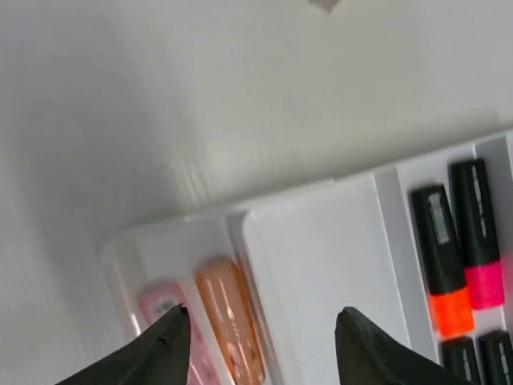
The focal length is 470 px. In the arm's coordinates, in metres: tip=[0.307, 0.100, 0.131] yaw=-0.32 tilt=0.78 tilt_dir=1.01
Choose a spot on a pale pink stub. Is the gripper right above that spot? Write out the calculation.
Pale pink stub: pixel (162, 296)
Where the gripper would land: (213, 264)
Error right in the image ≈ -0.031 m
Error up in the image ≈ -0.018 m
Image right, in the arm's axes = (cos(yaw), sin(yaw)) = (cos(-0.32), sin(-0.32)) = (0.949, -0.315)
Image up, in the arm's axes = (-sin(yaw), cos(yaw)) = (0.315, 0.949)
Move = error right × image right + error up × image up = -0.031 × (0.949, -0.315) + (-0.018) × (0.315, 0.949) = (-0.035, -0.007) m
New position = tip + move = (0.307, 0.100) + (-0.035, -0.007) = (0.272, 0.093) m
Distance to move = √((-0.035)² + (-0.007)²) = 0.036 m
Lined up (within 0.02 m)? 0.036 ≥ 0.02, so no
